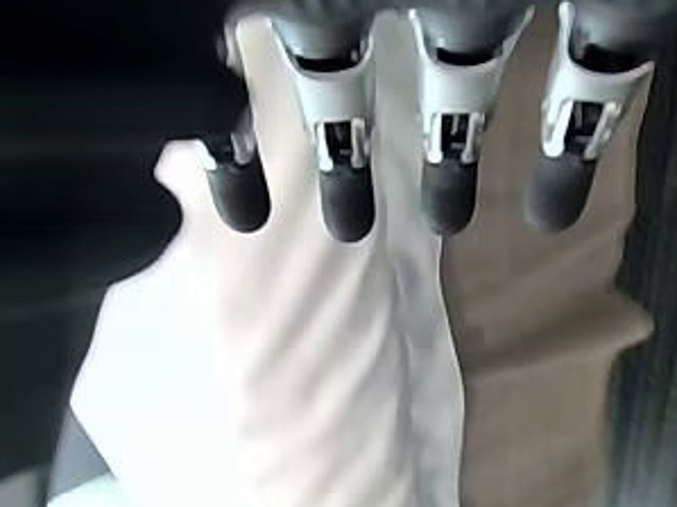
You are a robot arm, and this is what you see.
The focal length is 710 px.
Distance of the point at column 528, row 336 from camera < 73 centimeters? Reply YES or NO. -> YES.
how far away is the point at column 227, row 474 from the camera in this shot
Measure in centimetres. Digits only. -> 39
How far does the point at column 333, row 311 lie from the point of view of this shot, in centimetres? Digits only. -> 30
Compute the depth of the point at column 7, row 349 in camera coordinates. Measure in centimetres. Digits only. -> 6
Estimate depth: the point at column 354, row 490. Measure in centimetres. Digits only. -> 38
